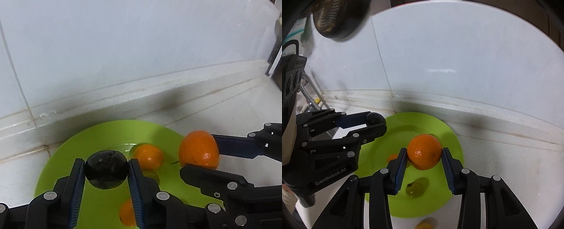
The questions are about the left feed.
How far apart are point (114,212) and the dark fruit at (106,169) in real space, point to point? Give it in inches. I'd say 4 inches.
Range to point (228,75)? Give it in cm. Approximately 34 centimeters.
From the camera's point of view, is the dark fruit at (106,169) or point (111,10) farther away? That's point (111,10).
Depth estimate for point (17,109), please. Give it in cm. I'd estimate 16 centimeters.
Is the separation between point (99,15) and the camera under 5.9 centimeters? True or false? False
